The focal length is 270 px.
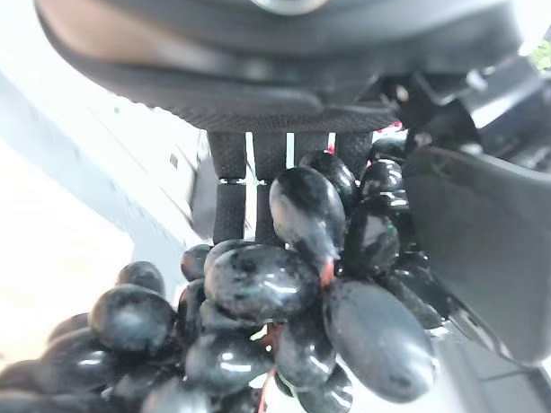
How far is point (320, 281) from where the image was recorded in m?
0.068

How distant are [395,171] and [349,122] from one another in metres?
0.023

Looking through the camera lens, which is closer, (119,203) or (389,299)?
(389,299)

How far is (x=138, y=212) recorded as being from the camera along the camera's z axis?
60.6cm

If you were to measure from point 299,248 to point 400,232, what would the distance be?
26 mm

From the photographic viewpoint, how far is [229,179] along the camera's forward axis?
0.120 m

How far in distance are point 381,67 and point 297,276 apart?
4.6cm

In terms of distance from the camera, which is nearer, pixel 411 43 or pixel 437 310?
pixel 411 43

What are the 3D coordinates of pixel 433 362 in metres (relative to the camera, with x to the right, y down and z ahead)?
(0.035, 0.034, 0.058)

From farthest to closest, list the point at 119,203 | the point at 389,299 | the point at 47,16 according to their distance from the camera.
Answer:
the point at 119,203 → the point at 389,299 → the point at 47,16

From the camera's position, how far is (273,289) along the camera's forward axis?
6.2 centimetres

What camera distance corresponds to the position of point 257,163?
0.120m

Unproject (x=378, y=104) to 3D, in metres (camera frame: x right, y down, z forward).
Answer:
(0.021, -0.021, 0.056)

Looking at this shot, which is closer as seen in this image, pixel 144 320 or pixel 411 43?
pixel 411 43

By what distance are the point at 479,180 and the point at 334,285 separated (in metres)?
0.037

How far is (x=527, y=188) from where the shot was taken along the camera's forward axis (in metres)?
0.044

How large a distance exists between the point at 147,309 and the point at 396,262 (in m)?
0.066

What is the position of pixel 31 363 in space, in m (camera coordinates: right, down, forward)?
(-0.065, 0.042, 0.073)

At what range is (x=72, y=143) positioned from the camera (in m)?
0.487

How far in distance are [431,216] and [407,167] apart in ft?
0.042

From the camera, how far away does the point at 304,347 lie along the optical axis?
6.4 centimetres

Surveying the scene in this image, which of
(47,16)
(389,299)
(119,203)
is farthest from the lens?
(119,203)

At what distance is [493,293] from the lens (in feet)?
0.182
